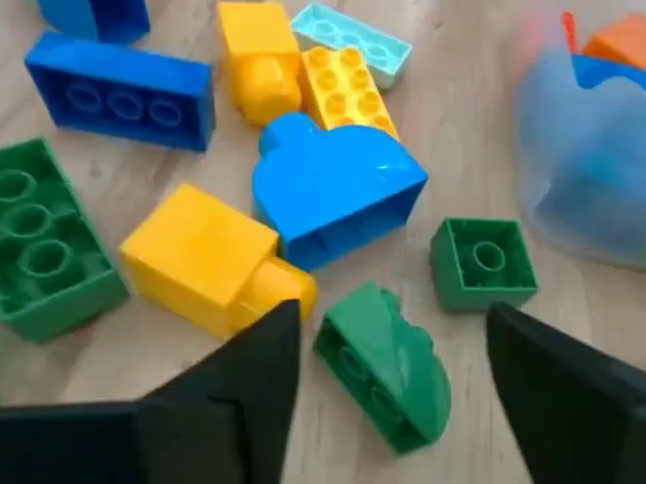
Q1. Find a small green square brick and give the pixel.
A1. (485, 258)

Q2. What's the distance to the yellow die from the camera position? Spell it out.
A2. Not found.

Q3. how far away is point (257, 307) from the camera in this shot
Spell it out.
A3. One hundred thirty-five millimetres.

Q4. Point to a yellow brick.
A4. (205, 262)

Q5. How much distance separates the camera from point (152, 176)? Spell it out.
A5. One hundred eighty-three millimetres.

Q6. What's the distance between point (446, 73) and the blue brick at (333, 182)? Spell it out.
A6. One hundred forty-two millimetres.

